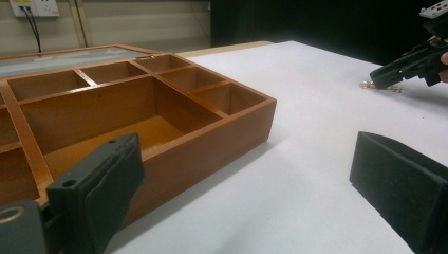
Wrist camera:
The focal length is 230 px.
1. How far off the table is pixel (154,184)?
Its height is 1.1 inches.
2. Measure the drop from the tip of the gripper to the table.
The drop is 3.4 inches.
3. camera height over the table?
It's 6.1 inches up.
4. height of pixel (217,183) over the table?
Its height is 0.0 inches.
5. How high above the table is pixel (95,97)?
It's 1.7 inches up.
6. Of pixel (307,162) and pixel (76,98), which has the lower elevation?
It's pixel (307,162).
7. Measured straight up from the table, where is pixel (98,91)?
Its height is 1.8 inches.
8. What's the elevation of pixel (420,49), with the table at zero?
It's 3.0 inches up.
